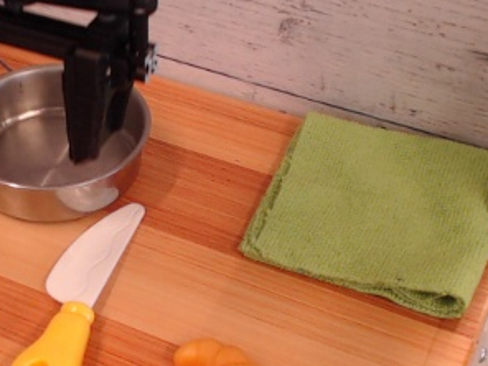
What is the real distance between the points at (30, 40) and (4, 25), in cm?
1.1
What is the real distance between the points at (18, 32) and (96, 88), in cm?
3.7
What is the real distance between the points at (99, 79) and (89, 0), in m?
0.026
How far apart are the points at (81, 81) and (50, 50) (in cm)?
2.0
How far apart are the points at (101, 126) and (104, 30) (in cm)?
3.5
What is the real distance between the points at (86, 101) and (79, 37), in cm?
2.2
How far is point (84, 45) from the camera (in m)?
0.327
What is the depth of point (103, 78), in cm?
32.8
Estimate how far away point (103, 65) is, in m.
0.325
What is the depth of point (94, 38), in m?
0.328
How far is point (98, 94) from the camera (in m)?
0.332
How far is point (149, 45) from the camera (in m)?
0.332
